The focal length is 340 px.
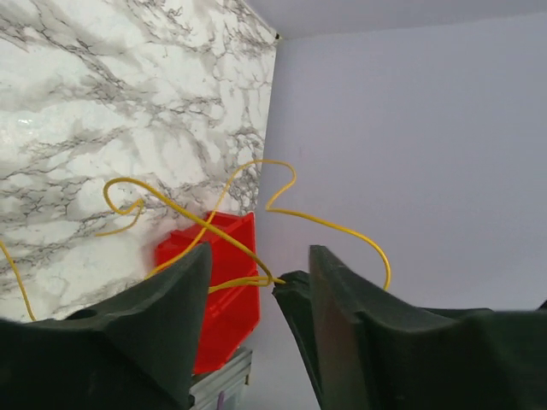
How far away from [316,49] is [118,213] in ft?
1.836

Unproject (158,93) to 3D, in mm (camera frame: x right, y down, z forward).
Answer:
(-168, -166, 477)

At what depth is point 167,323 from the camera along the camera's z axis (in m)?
0.085

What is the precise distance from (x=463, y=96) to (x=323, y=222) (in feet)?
1.180

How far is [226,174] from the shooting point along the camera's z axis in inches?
25.48

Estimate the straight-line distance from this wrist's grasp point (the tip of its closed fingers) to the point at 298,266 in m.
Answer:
0.633

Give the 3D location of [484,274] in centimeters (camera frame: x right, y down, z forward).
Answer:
(37.5, 11.8, 59.6)

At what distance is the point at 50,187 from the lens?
365 mm

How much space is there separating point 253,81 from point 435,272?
52.2 cm

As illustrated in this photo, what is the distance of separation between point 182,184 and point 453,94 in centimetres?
52.3

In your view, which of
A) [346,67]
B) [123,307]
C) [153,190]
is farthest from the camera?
[346,67]

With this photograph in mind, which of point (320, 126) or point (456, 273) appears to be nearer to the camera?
point (456, 273)

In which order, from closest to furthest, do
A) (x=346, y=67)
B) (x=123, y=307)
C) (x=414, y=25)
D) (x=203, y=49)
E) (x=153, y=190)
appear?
(x=123, y=307), (x=153, y=190), (x=203, y=49), (x=414, y=25), (x=346, y=67)

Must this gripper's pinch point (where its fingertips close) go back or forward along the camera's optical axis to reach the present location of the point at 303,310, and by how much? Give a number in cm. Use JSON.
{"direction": "forward", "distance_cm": 2.0}

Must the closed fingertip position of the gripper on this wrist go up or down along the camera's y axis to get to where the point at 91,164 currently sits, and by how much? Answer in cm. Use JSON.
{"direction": "up", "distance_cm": 7.3}

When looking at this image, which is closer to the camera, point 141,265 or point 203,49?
point 141,265

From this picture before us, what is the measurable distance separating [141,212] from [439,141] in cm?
54.7

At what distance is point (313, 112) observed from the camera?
0.749m

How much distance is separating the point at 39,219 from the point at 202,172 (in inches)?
10.62

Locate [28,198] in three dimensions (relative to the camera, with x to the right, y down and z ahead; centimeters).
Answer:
(-25.9, -1.1, 34.6)

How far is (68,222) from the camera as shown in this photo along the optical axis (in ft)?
1.273

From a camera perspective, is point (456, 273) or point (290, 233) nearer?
point (456, 273)

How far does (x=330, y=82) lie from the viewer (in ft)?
2.402

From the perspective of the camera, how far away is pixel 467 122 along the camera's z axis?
24.17 inches

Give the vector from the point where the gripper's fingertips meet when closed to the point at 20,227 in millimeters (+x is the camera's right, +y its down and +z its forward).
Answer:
(-258, 1, 195)

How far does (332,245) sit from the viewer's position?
28.77 inches

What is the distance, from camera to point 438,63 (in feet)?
2.083
